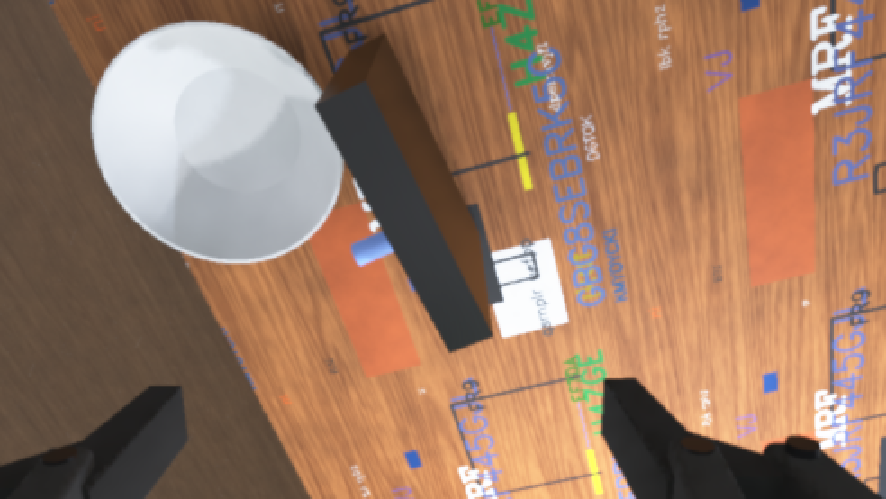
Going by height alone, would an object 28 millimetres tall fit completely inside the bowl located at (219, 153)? yes
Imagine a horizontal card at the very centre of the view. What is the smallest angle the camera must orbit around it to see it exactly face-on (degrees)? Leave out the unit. 26
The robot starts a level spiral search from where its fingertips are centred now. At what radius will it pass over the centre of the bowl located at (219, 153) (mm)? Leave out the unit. 151
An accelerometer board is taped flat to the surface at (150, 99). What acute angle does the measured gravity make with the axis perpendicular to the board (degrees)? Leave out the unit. 46
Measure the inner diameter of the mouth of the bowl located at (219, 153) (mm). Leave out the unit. 164
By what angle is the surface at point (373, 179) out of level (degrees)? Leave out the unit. 0
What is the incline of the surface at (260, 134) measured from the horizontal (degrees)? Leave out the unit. 0
